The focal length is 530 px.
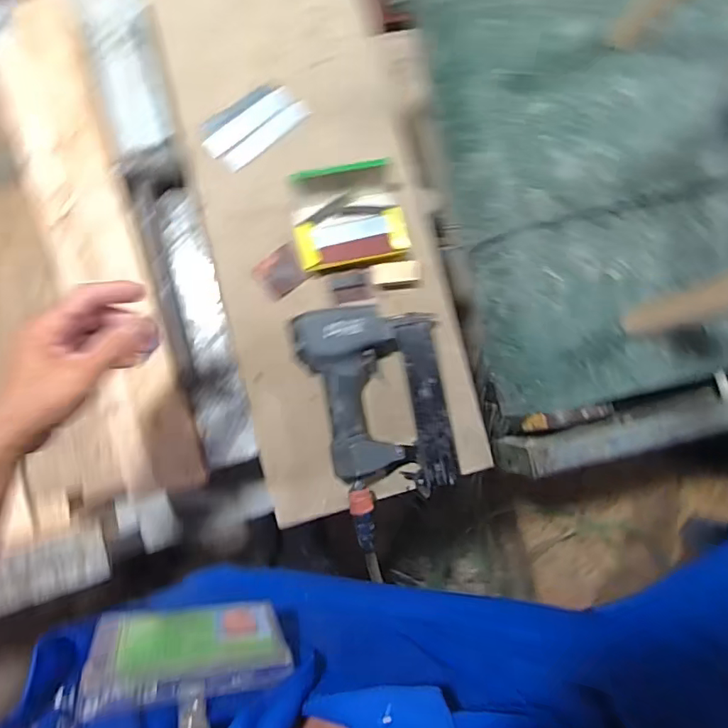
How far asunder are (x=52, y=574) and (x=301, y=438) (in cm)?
33.8

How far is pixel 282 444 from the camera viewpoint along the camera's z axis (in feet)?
2.094

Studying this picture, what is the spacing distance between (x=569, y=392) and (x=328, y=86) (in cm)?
57.0

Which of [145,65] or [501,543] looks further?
[501,543]

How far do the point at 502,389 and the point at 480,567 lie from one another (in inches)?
30.45

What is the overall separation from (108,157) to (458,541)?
1226 mm

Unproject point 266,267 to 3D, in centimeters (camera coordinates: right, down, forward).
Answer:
(-12.1, -12.1, 65.5)

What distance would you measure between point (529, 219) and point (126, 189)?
59.9 cm

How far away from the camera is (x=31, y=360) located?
15.19 inches

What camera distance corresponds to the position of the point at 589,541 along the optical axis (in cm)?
137.9

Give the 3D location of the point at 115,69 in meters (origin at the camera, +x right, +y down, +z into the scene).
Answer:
(-0.310, -0.367, 0.656)

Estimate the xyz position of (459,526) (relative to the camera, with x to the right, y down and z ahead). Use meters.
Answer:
(0.261, 0.445, 1.438)

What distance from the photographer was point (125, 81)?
66.2cm

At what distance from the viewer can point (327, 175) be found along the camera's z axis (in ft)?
2.068

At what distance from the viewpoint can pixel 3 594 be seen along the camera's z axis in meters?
0.617

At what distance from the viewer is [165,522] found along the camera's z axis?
0.752 m

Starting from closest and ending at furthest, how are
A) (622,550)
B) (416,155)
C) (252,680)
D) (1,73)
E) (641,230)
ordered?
(252,680)
(1,73)
(641,230)
(416,155)
(622,550)

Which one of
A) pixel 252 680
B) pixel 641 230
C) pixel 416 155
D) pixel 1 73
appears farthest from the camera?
pixel 416 155

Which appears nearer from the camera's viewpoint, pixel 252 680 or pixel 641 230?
pixel 252 680

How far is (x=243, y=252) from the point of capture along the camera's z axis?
0.655 metres

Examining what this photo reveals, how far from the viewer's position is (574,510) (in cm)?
139.9

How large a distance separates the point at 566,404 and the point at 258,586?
1.915ft

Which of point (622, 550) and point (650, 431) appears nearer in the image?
point (650, 431)
